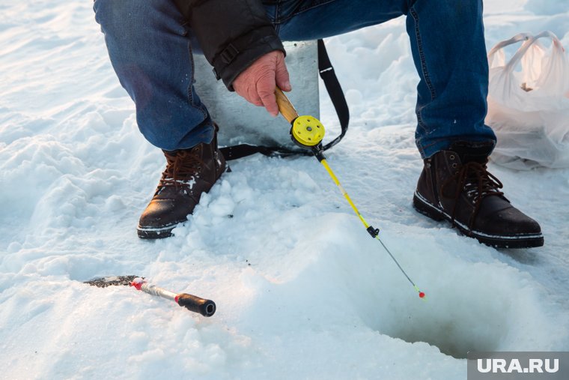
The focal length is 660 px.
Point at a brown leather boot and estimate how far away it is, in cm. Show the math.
Location: (473, 199)
Opposite edges: (425, 160), (540, 246)
Size in the image = sqrt((540 - 425)**2 + (246 - 160)**2) = 144 px
Real size ~ 27.6 cm
Depth = focal length * real size / size in the image = 660 * 27.6 / 144 = 126.5 cm
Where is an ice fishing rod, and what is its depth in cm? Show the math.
Location: (314, 142)
Opposite edges: (275, 88), (423, 298)
Size in the image = sqrt((423 - 275)**2 + (298 - 88)**2) = 257 px
Real size ~ 42.9 cm
Depth = focal length * real size / size in the image = 660 * 42.9 / 257 = 110.2 cm
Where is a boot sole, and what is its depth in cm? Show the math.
Location: (478, 235)
Opposite edges: (413, 205), (540, 246)
Size in the image = sqrt((540 - 413)**2 + (246 - 205)**2) = 133 px
Real size ~ 24.4 cm
Depth = focal length * real size / size in the image = 660 * 24.4 / 133 = 121.1 cm
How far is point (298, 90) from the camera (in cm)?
158.8
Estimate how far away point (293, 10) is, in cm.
131.8
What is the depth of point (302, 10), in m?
1.324
